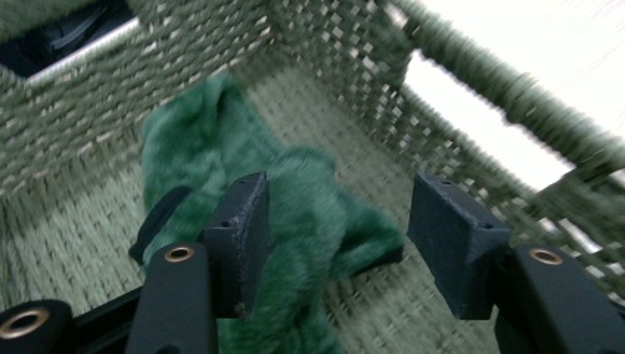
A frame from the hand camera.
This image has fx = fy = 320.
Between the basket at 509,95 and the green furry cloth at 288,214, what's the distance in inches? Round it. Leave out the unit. 4
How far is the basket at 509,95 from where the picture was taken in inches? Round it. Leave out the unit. 4
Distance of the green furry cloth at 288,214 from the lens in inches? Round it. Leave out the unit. 6
